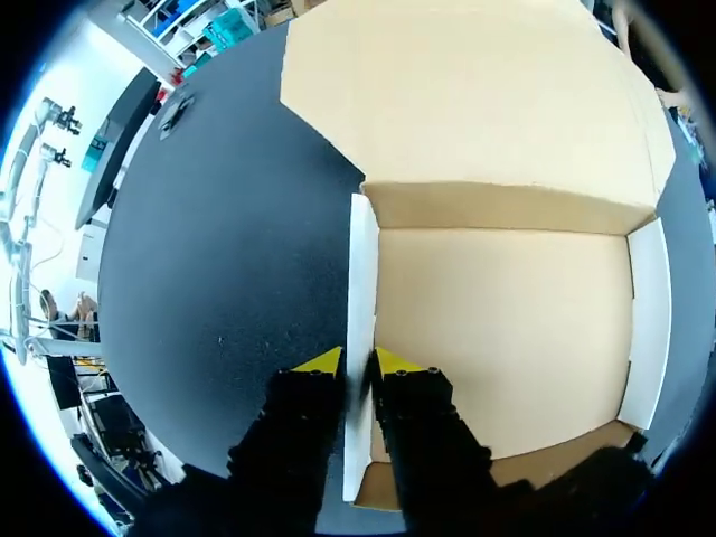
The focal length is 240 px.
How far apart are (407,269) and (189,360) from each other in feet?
0.60

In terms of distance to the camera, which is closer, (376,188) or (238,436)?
(376,188)

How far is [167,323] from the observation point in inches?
6.23

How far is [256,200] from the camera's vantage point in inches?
5.95

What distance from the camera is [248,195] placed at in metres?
0.15

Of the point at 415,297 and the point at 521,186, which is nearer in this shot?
the point at 521,186

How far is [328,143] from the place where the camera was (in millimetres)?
146

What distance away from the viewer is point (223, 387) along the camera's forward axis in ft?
0.43

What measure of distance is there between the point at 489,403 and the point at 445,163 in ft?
0.38

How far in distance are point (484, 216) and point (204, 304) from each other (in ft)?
0.62

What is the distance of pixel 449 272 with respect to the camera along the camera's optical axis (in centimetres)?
10.7

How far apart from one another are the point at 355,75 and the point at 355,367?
4.66 inches

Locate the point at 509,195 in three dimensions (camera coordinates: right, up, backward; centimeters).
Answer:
(6.0, 2.7, -7.8)

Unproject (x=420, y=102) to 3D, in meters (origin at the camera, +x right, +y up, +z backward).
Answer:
(0.022, 0.060, -0.071)

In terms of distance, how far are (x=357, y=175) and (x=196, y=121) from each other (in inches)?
10.46

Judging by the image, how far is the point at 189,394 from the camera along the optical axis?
14.0 cm

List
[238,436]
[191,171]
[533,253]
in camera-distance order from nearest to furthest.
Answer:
[533,253], [238,436], [191,171]

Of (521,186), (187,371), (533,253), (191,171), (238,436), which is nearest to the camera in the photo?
(521,186)

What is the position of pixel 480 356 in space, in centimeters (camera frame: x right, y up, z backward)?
(5.8, -4.5, -9.7)

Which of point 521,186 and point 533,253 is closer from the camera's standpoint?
point 521,186

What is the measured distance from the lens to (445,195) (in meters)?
0.09

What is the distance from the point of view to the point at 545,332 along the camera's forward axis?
0.09 metres

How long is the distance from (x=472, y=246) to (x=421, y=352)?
0.186ft
